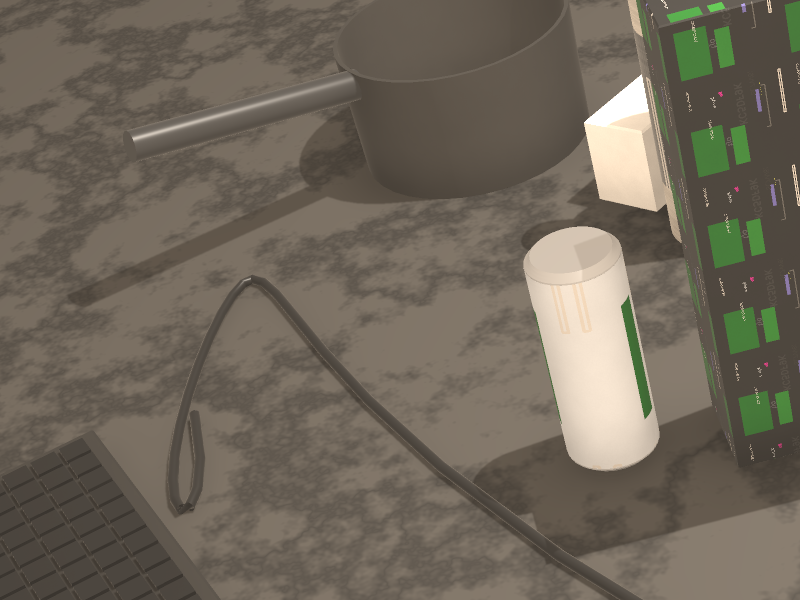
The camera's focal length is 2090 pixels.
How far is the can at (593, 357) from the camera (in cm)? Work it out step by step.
Actual size: about 14.0 cm
Endpoints: (566, 228), (617, 469)
Size in pixels = sqrt((617 - 566)^2 + (469 - 228)^2) = 246 px
Distance = focal length * actual size / size in pixels = 2090 * 14.0 / 246 = 118.9 cm
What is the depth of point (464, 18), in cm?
155.7
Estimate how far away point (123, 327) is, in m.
1.415
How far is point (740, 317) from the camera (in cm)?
108.8
